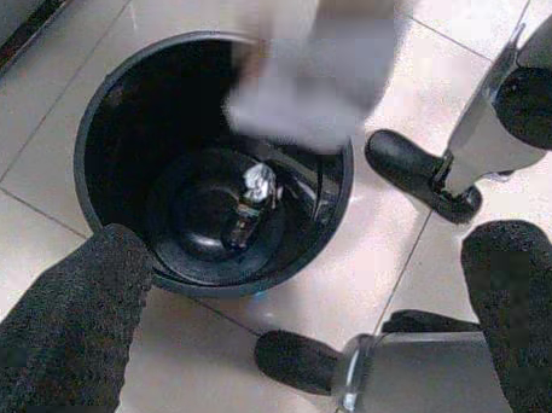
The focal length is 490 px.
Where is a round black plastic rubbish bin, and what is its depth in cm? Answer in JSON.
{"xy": [192, 182], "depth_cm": 70.8}
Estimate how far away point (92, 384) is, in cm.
7.2
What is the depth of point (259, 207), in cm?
68.5
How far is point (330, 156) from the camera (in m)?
0.503
